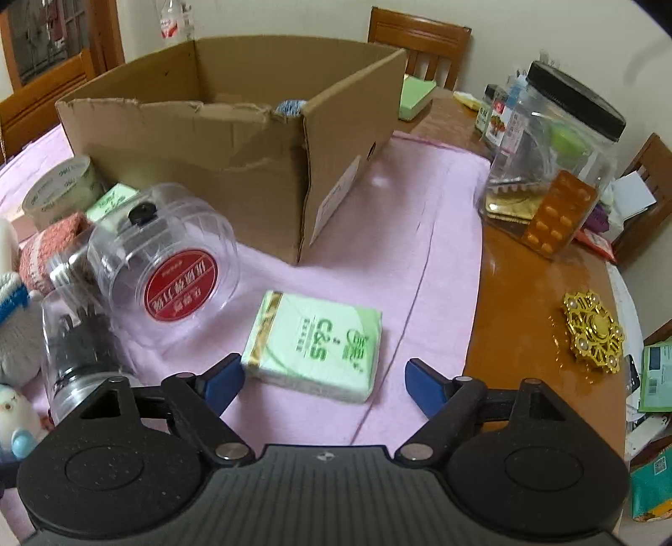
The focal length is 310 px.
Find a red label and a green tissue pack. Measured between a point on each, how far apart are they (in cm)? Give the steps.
Red label: pixel (185, 279), depth ≈ 14.1 cm
Green tissue pack: pixel (311, 345), depth ≈ 14.5 cm
Difference in the image plane ≈ 6.8 cm
Depth difference = 14.5 − 14.1 = 0.4 cm
Total distance = √(difference in the image plane² + depth difference²) = √(6.8² + 0.4²) = 6.8 cm
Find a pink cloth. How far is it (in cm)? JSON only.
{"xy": [400, 247], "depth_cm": 21.5}
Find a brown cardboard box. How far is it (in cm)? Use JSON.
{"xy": [187, 114], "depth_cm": 13.2}
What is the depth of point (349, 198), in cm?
24.3
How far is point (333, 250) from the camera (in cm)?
21.0
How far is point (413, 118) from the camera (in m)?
0.372
